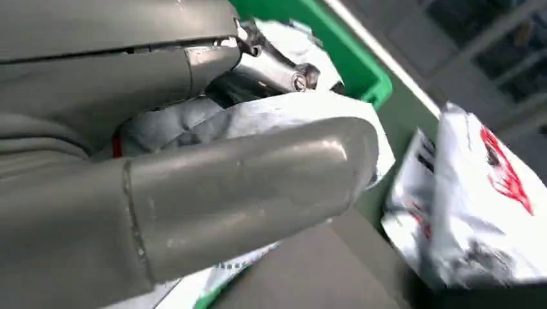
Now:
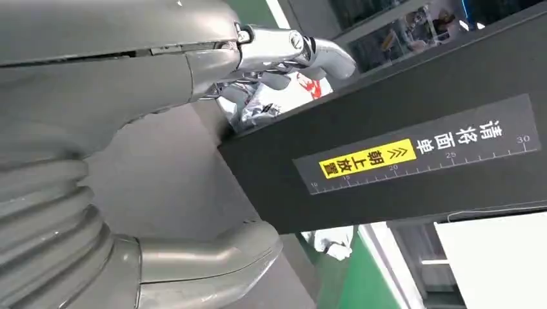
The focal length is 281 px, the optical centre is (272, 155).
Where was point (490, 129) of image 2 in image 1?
out of view
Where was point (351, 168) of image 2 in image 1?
out of view
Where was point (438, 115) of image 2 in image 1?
out of view
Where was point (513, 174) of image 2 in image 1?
out of view
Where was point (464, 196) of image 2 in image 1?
out of view
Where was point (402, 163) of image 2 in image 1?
out of view
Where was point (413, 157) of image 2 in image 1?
out of view
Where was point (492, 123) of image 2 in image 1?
out of view
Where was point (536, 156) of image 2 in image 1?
out of view
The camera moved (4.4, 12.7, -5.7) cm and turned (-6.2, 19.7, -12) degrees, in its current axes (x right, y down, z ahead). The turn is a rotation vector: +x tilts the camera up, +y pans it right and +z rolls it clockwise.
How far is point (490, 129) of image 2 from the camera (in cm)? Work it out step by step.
Match in image 1: out of view, so can't triangulate
Depth: about 20.2 cm
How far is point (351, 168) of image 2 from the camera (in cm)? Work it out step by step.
Match in image 1: out of view, so can't triangulate
Depth: about 26.6 cm
